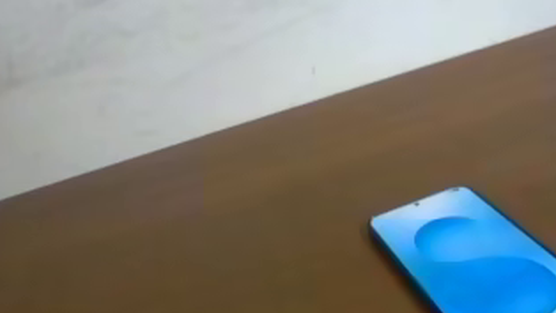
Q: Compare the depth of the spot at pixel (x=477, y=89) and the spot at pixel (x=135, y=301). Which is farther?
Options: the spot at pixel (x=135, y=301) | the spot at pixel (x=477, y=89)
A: the spot at pixel (x=477, y=89)
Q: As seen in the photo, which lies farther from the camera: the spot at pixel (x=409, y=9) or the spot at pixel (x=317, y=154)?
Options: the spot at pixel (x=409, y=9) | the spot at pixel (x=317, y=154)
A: the spot at pixel (x=409, y=9)
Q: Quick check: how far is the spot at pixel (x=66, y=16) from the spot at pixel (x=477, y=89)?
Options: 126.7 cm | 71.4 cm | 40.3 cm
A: 40.3 cm
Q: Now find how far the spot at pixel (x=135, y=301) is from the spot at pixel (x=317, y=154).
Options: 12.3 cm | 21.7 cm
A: 21.7 cm
